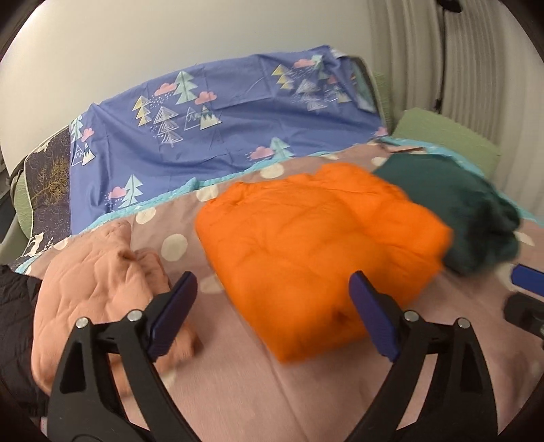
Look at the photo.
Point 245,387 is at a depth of 0.149 m.
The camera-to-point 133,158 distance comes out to 0.650 m.
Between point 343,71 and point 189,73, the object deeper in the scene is point 343,71.
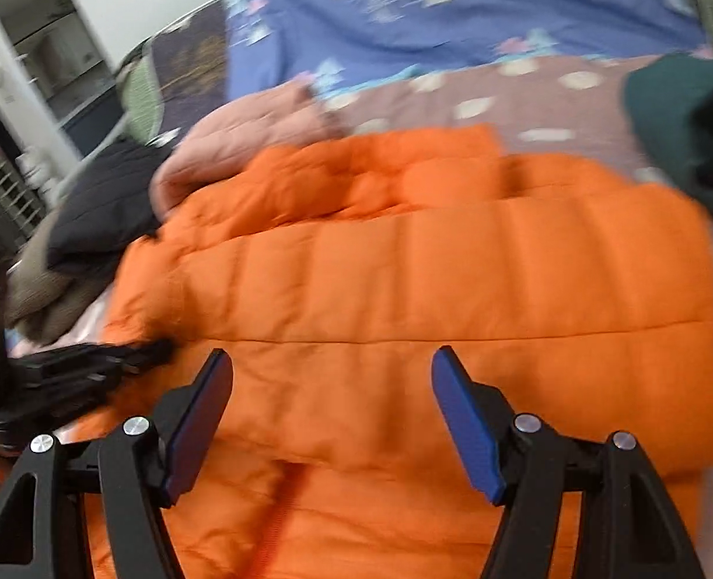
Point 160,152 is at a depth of 0.495 m.
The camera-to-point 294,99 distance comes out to 0.370 m.
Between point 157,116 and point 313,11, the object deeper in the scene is point 157,116.
